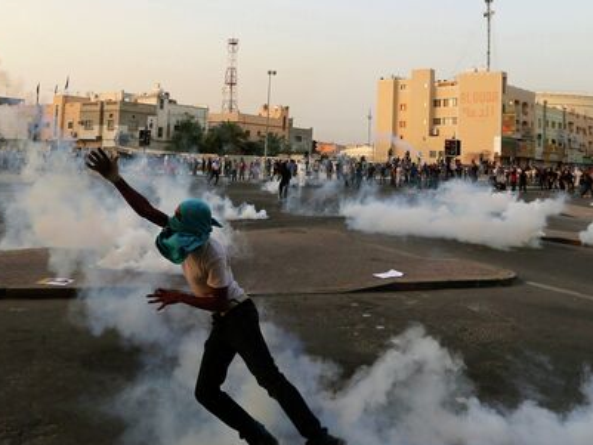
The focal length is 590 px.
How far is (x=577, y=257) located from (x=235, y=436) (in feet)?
36.5

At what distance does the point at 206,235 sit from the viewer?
309cm

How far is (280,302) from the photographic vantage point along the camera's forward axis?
7.54 metres

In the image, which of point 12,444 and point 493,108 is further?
point 493,108

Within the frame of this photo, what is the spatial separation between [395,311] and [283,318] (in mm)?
1518

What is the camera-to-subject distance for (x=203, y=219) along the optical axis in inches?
120

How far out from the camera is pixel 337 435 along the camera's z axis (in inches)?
144

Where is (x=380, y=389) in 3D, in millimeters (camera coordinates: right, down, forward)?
(629, 1252, 4384)

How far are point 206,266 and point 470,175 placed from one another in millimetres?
39024

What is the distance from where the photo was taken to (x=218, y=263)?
3132 millimetres

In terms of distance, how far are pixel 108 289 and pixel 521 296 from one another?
5.76m

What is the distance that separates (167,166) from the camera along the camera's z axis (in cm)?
3852

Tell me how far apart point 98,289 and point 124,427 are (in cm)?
399

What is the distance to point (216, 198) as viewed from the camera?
20362 mm

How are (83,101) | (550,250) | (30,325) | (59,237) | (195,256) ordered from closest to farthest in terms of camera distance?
(195,256) → (30,325) → (59,237) → (550,250) → (83,101)

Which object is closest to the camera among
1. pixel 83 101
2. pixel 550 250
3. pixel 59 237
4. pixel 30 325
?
pixel 30 325

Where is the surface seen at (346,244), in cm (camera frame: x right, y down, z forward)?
(103, 46, 1204)

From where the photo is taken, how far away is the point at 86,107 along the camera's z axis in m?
69.6

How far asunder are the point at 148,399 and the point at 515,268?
8.59 metres

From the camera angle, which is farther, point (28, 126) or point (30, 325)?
point (28, 126)

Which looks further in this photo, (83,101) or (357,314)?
(83,101)

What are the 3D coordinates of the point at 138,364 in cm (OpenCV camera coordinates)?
(-136, 122, 495)

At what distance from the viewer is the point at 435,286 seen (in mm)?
8807
